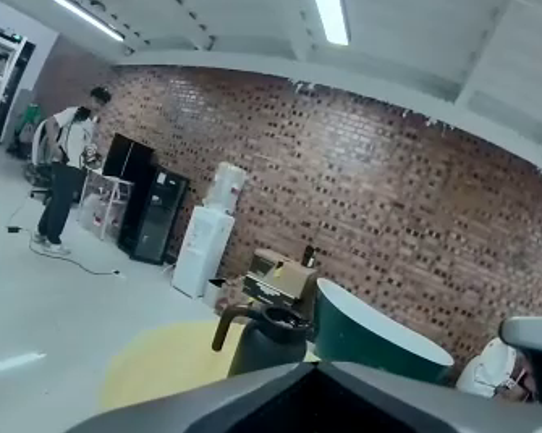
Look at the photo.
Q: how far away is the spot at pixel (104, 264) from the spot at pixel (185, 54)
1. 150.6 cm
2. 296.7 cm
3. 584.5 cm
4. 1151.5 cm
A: 2
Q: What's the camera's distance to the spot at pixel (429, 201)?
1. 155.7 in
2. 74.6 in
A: 2
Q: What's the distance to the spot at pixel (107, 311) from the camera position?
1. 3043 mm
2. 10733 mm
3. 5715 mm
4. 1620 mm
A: 4
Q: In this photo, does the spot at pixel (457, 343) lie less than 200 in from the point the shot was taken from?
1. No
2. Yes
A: 2
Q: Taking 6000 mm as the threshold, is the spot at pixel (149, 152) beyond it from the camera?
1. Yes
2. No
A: 2
